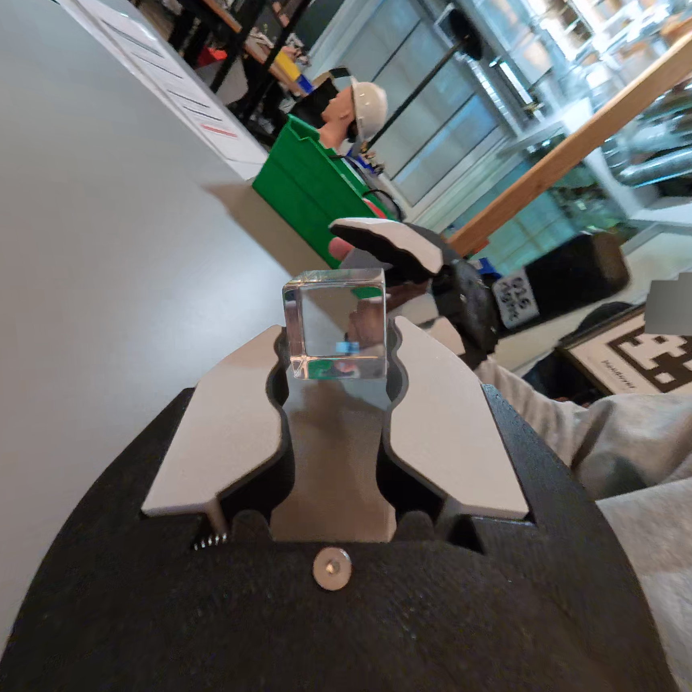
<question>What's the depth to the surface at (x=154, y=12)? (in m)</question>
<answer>3.726 m.</answer>
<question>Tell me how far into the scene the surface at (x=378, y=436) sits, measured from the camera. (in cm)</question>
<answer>29.9 cm.</answer>
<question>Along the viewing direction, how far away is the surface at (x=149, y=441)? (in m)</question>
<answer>0.074 m.</answer>
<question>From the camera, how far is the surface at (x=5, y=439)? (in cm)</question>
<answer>11.0 cm.</answer>
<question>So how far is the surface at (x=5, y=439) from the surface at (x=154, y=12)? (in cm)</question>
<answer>571.8 cm.</answer>
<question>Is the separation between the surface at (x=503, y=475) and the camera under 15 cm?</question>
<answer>Yes.</answer>
